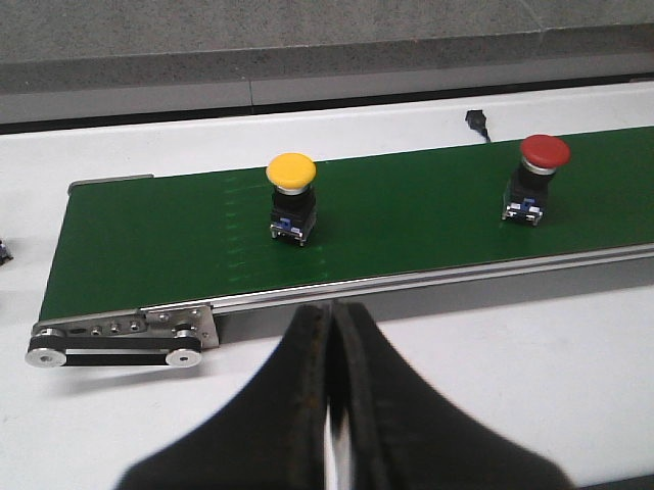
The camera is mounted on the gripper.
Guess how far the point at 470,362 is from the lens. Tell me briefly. Looks like 43.0 cm.
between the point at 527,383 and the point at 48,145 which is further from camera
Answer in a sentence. The point at 48,145 is the farther one.
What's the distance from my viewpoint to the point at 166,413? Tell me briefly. Somewhere near 39.9 cm.
